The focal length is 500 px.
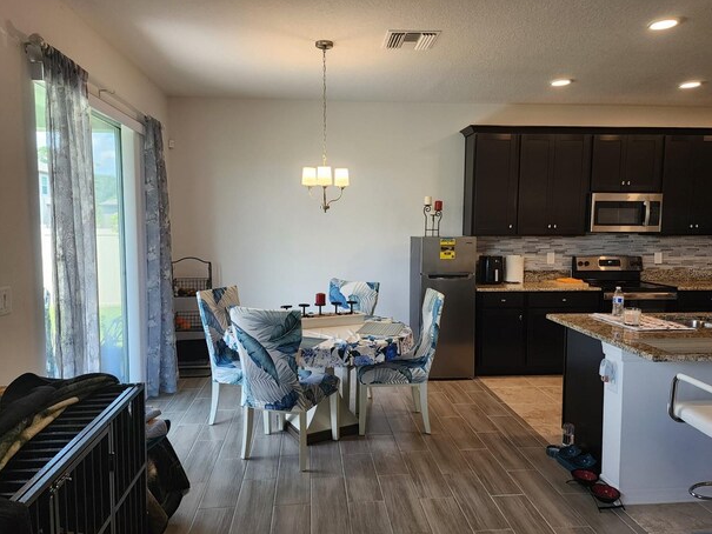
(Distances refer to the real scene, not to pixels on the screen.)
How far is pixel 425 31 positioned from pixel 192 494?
305cm

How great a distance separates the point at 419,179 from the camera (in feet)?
17.2

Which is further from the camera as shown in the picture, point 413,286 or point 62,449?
point 413,286

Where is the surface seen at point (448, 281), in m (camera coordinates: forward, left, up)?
(4.72, -0.87, -0.14)

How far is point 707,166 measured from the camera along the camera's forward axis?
16.5 feet

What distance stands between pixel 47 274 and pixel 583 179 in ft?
15.2

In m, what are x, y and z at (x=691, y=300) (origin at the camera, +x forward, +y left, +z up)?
(4.89, -3.25, -0.33)

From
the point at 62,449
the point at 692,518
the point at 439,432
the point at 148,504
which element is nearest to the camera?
the point at 62,449

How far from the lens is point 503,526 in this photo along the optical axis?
242 cm

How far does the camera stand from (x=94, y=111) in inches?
128

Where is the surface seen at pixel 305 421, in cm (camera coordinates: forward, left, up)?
(298, 30, -92)

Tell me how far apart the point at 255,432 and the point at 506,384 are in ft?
7.96

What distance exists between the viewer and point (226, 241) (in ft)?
16.8

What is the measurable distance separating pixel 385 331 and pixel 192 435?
151 cm

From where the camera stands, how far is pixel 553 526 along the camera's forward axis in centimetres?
242

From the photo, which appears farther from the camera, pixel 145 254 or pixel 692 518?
pixel 145 254

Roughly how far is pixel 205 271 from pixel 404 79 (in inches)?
105

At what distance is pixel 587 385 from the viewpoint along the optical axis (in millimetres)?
2972

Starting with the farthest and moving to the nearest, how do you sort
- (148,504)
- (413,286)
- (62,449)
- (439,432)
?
(413,286) → (439,432) → (148,504) → (62,449)

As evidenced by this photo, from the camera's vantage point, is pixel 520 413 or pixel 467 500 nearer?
pixel 467 500

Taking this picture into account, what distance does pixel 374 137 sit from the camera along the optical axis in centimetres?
517

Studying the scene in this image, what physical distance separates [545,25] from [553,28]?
0.09 metres

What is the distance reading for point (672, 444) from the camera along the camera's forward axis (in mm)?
2620
